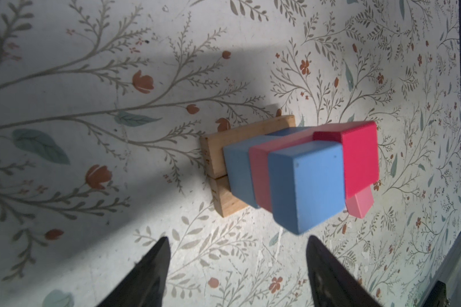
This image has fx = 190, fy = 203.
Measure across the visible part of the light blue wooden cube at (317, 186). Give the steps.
Physical size ≈ 3.2 cm
Edges: (270, 190), (344, 184)
Apparent size = √((344 − 270)² + (190 − 184)²) = 74 px
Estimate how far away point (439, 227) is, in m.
0.38
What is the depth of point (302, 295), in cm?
18.6
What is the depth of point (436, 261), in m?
0.37
